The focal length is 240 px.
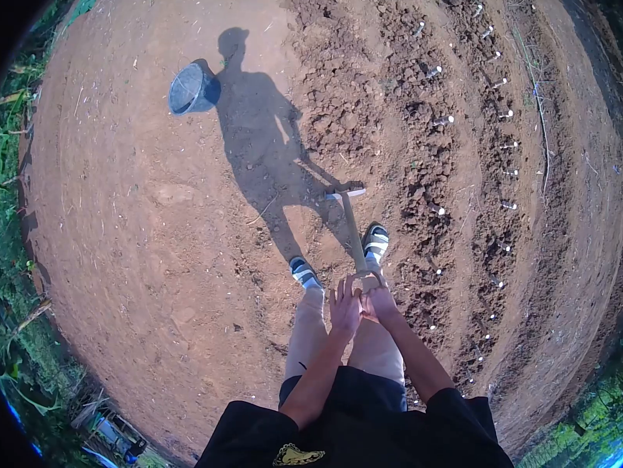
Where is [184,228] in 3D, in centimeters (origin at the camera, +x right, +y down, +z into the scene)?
(-88.2, -3.9, 149.4)

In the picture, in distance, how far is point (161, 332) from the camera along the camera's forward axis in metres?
1.785

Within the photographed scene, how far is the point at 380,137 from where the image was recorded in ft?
3.490

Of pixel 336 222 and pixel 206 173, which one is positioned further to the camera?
pixel 206 173

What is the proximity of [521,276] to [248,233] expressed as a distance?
6.255ft

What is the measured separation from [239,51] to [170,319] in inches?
80.55

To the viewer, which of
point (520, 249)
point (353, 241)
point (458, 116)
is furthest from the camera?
point (520, 249)

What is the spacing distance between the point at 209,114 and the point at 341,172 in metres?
0.957

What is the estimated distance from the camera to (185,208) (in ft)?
4.833

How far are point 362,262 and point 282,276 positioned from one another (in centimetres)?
69.9

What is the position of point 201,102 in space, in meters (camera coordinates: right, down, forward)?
(-0.637, -0.733, 1.102)

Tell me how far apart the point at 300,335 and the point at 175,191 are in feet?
4.207

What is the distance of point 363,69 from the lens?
3.171 ft

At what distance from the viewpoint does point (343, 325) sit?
56.7 centimetres

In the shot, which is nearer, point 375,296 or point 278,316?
point 375,296

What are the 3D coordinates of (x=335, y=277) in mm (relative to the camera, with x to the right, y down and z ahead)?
(129, 231, 1268)

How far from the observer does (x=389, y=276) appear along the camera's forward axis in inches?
51.16

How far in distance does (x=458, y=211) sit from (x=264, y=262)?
1.094 m

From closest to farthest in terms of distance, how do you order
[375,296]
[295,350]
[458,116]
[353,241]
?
[375,296] → [295,350] → [353,241] → [458,116]

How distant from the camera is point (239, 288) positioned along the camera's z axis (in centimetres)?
160.2

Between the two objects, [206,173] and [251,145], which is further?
[206,173]

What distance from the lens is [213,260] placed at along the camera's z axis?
5.244 feet

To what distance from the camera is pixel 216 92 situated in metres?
1.189
